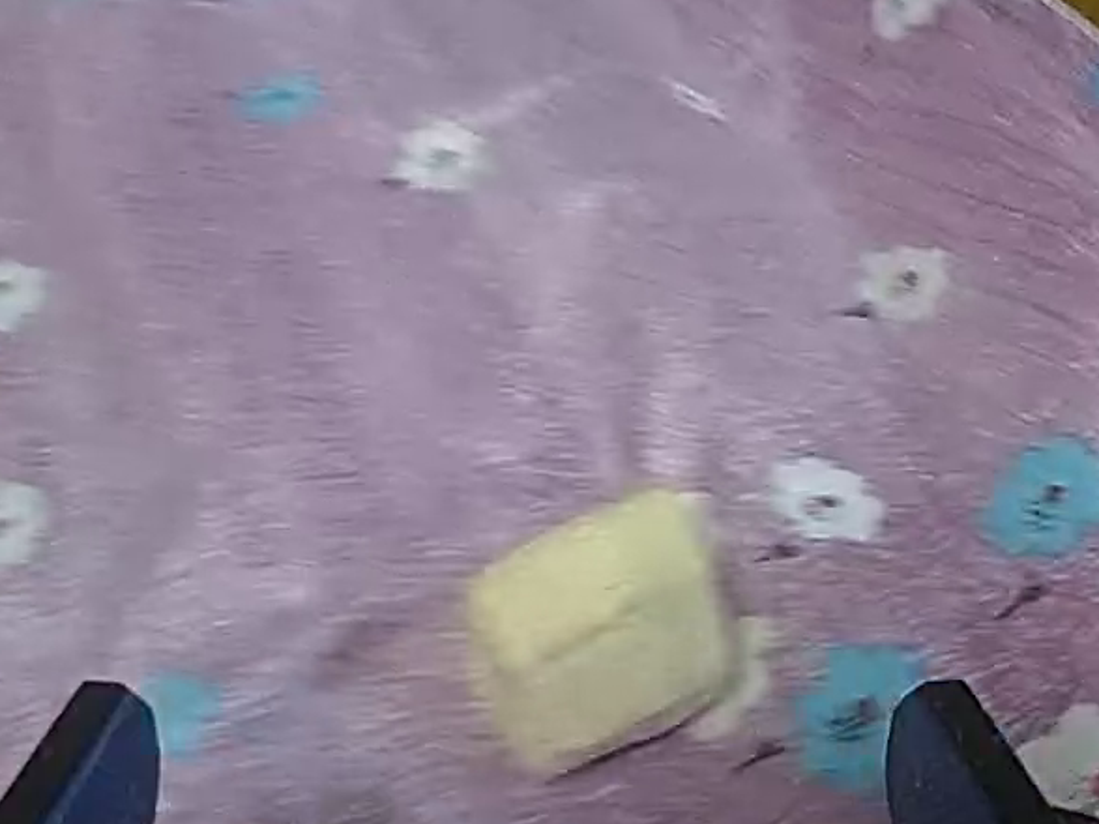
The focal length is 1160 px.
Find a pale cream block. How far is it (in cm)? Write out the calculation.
Pixel: (601, 630)
Endpoints: (559, 525), (651, 739)
Size in the image = sqrt((651 - 559)**2 + (739 - 525)**2) = 233 px
Actual size ~ 3.1 cm
Depth = focal length * actual size / size in the image = 1160 * 3.1 / 233 = 15.4 cm
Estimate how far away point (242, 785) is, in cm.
15.1
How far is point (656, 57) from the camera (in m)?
0.288
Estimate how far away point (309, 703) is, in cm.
16.1
